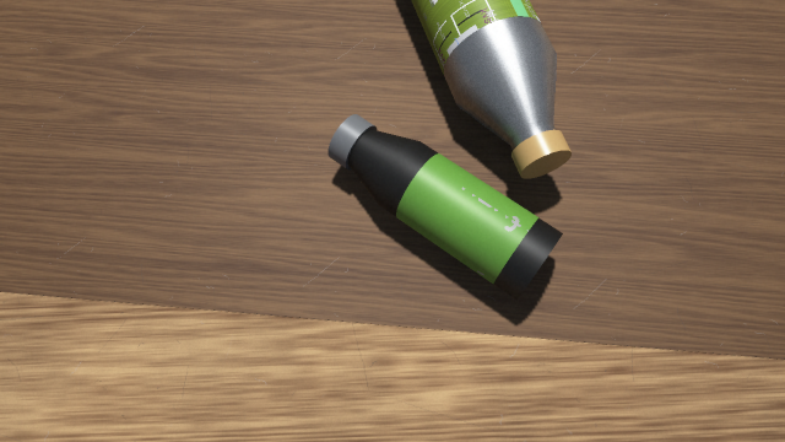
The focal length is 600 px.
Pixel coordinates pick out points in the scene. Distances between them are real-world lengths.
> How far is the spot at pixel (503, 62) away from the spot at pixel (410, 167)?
~0.08 m
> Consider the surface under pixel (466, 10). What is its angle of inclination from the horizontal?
~26°
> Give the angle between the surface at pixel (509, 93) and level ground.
~35°
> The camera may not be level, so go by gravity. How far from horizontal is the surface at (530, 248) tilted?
~5°
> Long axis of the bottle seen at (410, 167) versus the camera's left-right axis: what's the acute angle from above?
~37°
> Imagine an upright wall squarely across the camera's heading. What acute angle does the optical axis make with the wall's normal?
~70°
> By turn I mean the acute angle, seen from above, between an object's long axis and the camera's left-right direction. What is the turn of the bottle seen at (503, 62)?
~71°
